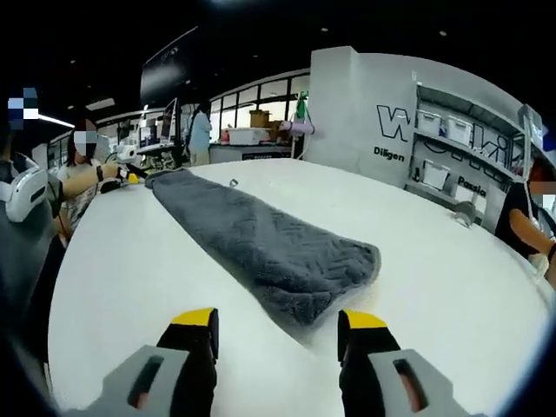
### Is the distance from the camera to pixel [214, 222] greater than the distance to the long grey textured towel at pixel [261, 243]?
yep

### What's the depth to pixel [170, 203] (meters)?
0.352 m

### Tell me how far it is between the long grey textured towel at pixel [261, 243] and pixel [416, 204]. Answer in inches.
25.8 in

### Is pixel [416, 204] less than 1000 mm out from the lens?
yep

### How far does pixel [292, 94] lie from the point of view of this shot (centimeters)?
334.9 cm

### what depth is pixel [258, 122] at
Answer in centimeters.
270.1 cm

